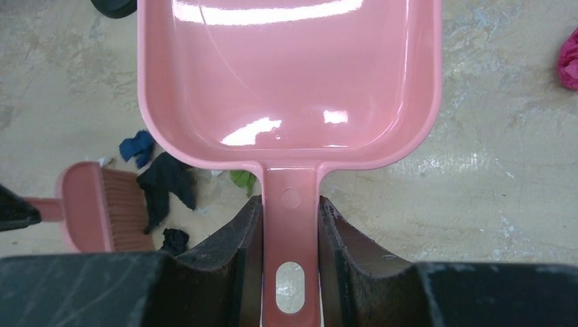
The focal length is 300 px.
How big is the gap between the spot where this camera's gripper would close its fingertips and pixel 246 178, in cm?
21.6

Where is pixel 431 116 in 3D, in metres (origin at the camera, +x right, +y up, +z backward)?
(0.061, 0.023, -0.132)

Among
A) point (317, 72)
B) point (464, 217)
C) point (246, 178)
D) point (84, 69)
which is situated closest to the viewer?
point (317, 72)

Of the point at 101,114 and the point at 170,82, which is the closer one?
the point at 170,82

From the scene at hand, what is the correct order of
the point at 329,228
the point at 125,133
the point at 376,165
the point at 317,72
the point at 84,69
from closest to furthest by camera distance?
the point at 329,228
the point at 376,165
the point at 317,72
the point at 125,133
the point at 84,69

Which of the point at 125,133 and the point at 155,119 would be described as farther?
the point at 125,133

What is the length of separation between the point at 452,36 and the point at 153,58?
1.044 feet

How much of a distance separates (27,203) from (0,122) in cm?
37.2

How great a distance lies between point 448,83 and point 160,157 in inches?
14.09

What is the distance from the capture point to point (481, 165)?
300 millimetres

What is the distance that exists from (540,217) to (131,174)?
1.522ft

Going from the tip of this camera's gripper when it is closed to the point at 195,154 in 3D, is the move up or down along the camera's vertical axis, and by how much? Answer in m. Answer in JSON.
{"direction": "up", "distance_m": 0.032}

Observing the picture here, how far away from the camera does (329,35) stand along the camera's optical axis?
0.150m

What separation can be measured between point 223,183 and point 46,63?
39.2 centimetres

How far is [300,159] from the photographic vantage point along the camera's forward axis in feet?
0.448

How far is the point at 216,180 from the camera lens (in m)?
0.376

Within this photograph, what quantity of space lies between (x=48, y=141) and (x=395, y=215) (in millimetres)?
525

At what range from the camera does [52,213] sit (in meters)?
0.278

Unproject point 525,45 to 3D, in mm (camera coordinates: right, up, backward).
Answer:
(240, 126, -303)

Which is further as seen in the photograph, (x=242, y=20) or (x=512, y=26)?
(x=512, y=26)

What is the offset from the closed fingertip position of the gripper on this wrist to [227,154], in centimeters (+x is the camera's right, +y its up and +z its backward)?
(-3.1, 3.2, 0.3)

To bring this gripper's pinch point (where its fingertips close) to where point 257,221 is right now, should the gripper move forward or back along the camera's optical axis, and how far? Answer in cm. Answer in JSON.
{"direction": "back", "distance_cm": 4.1}

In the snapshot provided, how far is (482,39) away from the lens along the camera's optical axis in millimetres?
315

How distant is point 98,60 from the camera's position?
454 millimetres

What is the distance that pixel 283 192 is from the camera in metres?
0.128

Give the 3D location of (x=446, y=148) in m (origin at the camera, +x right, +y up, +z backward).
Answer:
(0.161, 0.020, -0.311)

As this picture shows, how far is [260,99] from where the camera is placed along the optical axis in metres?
0.154
